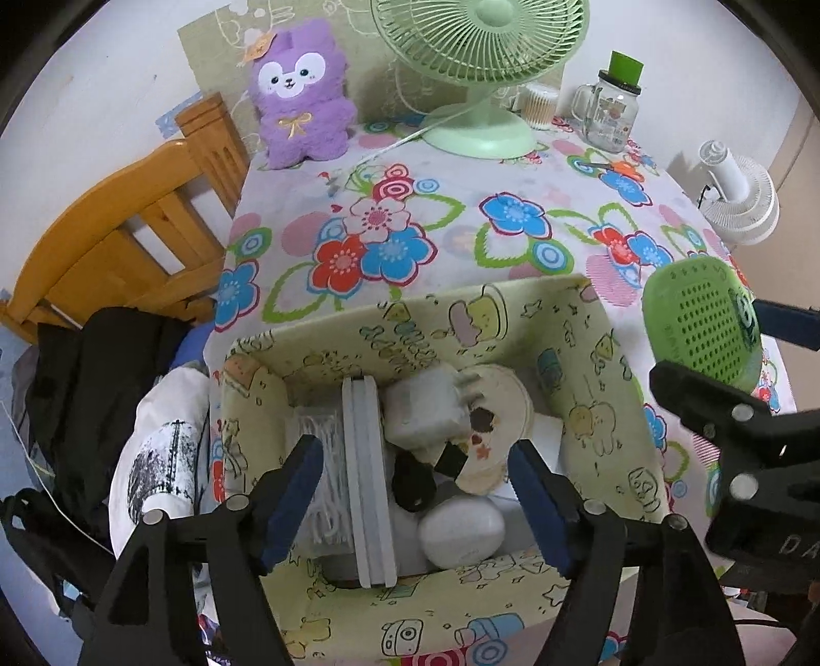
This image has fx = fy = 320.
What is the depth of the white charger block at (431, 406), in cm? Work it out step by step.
Actual size ≈ 4.5 cm
Endpoints: (423, 371), (440, 444)
Size in the image = sqrt((440 - 423)^2 + (444 - 371)^2) = 75 px
Depth = focal length * actual size / size in the image = 320 * 4.5 / 75 = 19.2 cm
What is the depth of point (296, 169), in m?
0.364
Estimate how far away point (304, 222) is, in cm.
31.3
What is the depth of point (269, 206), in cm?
33.2
